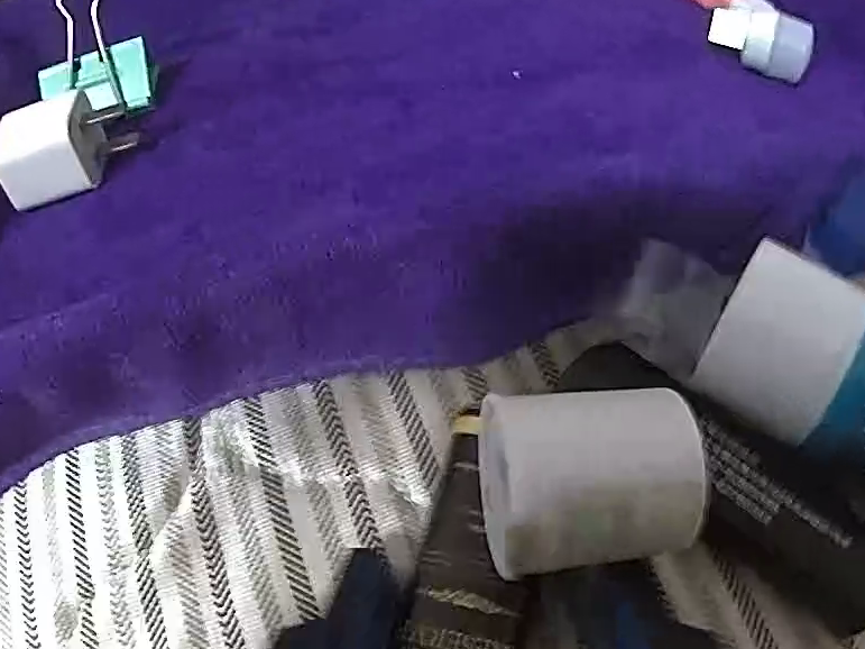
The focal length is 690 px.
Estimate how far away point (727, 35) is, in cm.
20.4
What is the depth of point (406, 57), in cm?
20.8
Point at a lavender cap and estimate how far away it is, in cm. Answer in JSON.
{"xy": [770, 38], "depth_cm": 19.3}
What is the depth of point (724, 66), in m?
0.210
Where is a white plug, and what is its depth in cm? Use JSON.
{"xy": [40, 154], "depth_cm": 15.7}
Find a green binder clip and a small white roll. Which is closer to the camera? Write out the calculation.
Green binder clip: pixel (113, 75), depth ≈ 18.7 cm
Small white roll: pixel (590, 485), depth ≈ 10.1 cm
Depths: 10.1 < 18.7
Closer to the camera: small white roll
